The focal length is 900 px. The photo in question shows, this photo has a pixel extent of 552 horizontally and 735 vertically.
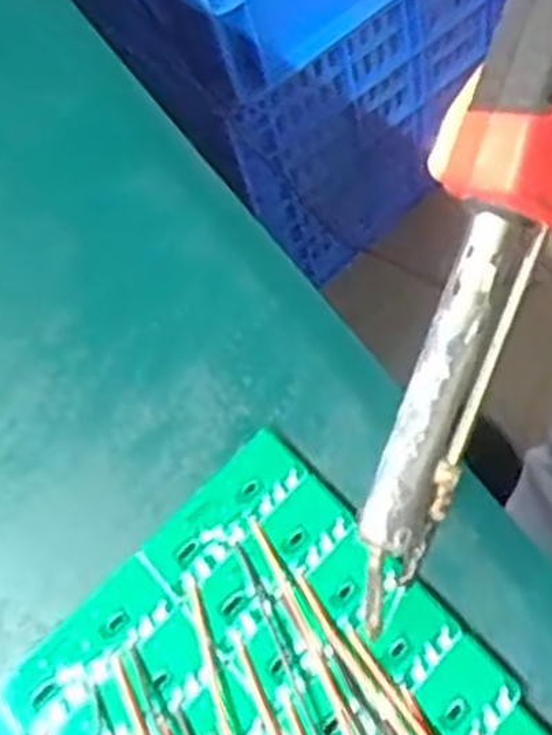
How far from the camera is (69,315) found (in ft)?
1.061

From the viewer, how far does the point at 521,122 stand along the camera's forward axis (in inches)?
8.10

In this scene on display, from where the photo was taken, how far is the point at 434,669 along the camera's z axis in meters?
0.248

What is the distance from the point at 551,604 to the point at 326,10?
64.1 centimetres

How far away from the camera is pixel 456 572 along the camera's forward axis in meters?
0.260

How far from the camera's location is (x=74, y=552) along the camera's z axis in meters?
0.290

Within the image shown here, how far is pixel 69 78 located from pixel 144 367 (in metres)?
0.140

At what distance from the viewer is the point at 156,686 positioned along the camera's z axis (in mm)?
264

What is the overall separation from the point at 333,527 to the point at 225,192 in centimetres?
13.5

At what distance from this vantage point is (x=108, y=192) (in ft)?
1.126

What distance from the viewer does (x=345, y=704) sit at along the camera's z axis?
0.250 m

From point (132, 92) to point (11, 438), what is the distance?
0.481ft

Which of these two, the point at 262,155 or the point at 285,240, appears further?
the point at 285,240

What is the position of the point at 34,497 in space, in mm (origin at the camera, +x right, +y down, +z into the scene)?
(-71, 36, 299)

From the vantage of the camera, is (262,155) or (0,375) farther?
(262,155)

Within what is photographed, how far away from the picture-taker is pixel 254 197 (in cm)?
91.6

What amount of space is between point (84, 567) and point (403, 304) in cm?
85.1

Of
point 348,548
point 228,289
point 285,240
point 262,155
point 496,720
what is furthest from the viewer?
point 285,240

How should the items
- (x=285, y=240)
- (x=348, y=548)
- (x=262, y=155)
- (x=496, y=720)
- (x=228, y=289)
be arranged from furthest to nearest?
(x=285, y=240), (x=262, y=155), (x=228, y=289), (x=348, y=548), (x=496, y=720)

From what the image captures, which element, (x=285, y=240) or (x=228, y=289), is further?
(x=285, y=240)

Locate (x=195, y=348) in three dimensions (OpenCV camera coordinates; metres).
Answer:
(-0.026, -0.008, 0.307)

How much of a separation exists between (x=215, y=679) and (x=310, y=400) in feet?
0.258

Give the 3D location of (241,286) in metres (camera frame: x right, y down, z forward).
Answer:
(-0.011, -0.028, 0.313)
